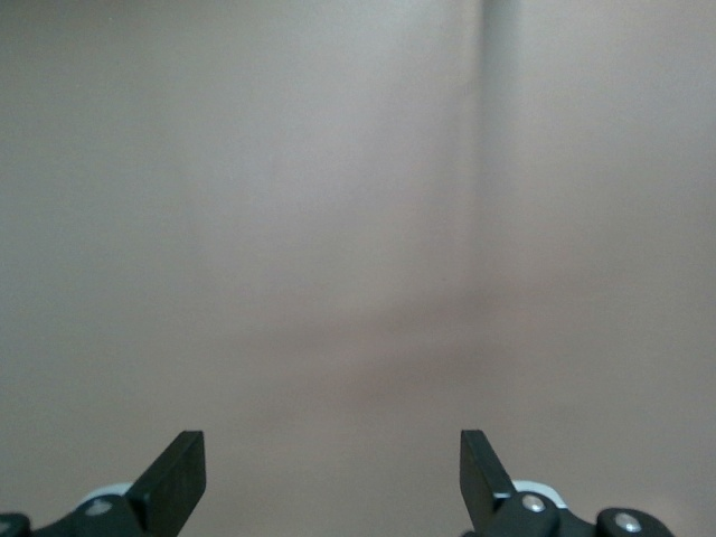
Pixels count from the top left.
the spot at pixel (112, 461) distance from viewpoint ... 52.7 cm
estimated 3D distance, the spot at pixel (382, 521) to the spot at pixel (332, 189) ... 42.3 cm
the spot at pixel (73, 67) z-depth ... 46.8 cm
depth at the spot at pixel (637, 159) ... 50.9 cm
